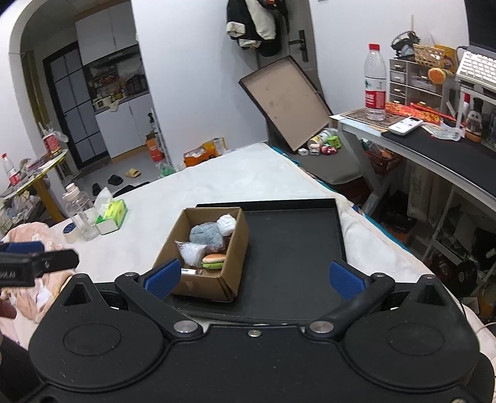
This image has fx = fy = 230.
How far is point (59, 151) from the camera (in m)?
1.024
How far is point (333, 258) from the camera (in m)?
0.505
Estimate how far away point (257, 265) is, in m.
0.528
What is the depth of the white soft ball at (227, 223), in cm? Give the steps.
Physical size ≈ 4.8 cm
Edge pixels: (219, 232), (233, 217)
Size in pixels = √((233 − 219)² + (232 − 217)²) = 21 px
Depth = focal length × physical size ÷ size in pixels = 230 × 4.8 ÷ 21 = 52.6 cm
